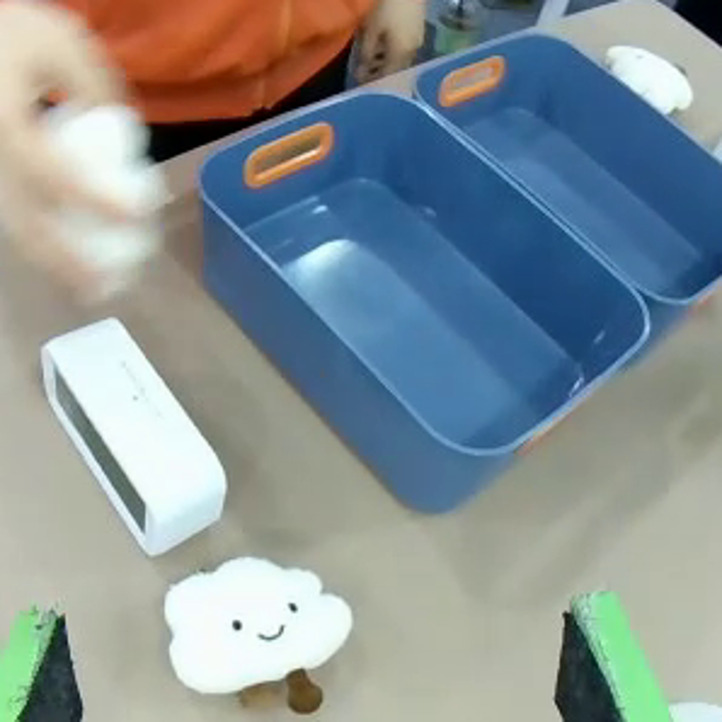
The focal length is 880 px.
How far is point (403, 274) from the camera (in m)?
0.655
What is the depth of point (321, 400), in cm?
56.7
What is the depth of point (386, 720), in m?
0.478
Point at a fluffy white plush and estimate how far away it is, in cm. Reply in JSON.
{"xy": [253, 621], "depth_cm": 45.1}
